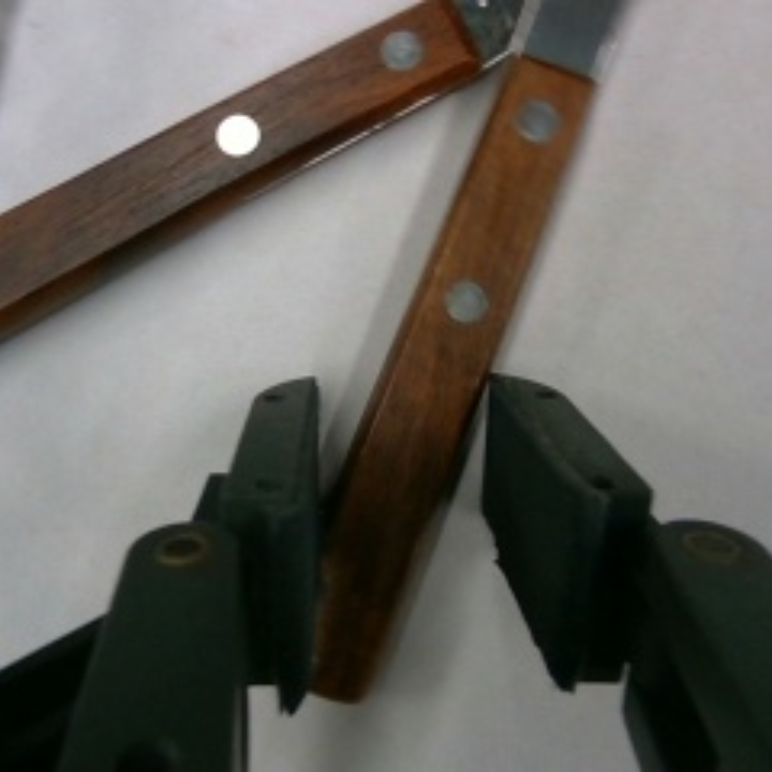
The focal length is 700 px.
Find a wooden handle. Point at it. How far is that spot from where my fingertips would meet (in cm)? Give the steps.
Where the fingertips would meet: pixel (406, 432), depth ≈ 11.4 cm
Wooden handle: pixel (400, 464), depth ≈ 9.0 cm
Forward = object depth - fingertip depth = 9.0 - 11.4 = -2.4 cm
Right of the fingertips ≈ -0.3 cm
Down from the fingertips ≈ 0.3 cm
Total distance = √(forward² + right² + down²) = √((-2.4)² + (-0.3)² + 0.3²) = 2.4 cm
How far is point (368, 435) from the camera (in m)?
0.090
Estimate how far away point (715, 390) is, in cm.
10.9
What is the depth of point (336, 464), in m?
0.103
